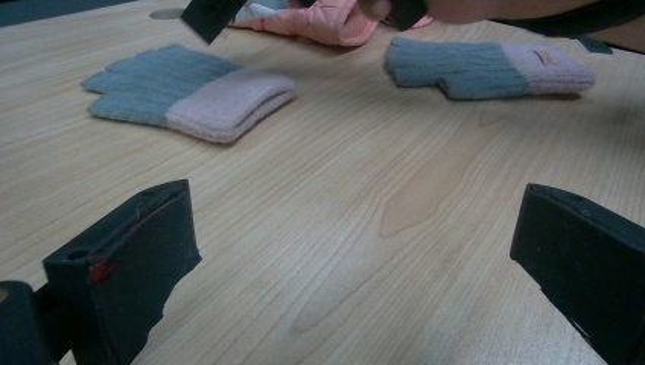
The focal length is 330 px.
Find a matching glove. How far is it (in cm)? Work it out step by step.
Position in the image: (487, 69)
Endpoints: (385, 66), (593, 77)
Span in pixels = √((593 − 385)² + (77 − 66)²) = 208 px
Actual span ≈ 16.2 cm
Distance = focal length × actual span ÷ span in pixels = 330 × 16.2 ÷ 208 = 25.7 cm
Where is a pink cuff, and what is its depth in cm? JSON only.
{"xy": [228, 104], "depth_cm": 21.9}
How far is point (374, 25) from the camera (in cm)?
34.8
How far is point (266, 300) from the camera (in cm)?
13.2
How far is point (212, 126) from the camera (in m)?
0.204
